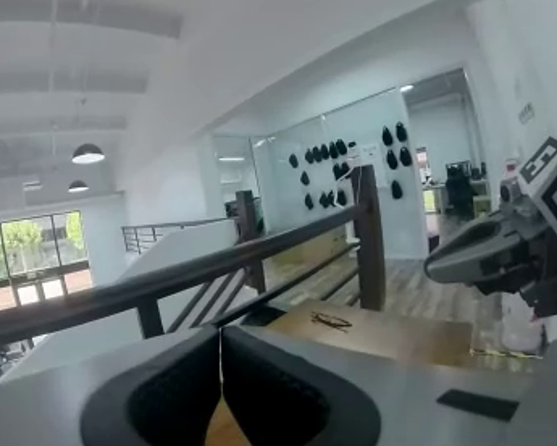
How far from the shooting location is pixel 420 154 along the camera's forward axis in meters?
6.118

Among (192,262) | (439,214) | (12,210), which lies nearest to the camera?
(192,262)

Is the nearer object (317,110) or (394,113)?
(394,113)

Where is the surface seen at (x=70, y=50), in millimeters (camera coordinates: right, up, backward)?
(-2743, 2436, -2100)

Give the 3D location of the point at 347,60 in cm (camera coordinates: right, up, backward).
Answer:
(69.8, 145.2, -200.8)

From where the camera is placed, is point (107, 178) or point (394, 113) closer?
point (394, 113)

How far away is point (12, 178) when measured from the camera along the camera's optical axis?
3133mm

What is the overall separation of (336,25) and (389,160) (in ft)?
7.249

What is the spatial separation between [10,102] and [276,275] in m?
5.406

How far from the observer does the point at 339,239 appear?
142.46 inches

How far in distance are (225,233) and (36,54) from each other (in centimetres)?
367.2

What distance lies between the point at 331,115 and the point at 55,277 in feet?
22.270

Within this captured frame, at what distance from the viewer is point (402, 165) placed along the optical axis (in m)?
3.311

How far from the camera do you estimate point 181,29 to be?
8.674 feet

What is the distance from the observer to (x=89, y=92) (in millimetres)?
3006

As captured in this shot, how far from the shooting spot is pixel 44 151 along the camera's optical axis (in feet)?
11.863

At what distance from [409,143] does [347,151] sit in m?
0.917

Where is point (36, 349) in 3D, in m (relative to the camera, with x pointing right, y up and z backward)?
(-1.832, -1.082, -1.214)

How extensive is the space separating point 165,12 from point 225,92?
1.526 m

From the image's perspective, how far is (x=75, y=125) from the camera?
11.909 ft

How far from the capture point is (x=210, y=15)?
228.0cm

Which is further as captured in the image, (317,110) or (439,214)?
(439,214)

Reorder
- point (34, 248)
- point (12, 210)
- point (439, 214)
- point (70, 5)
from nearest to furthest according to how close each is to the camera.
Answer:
point (70, 5) → point (12, 210) → point (34, 248) → point (439, 214)
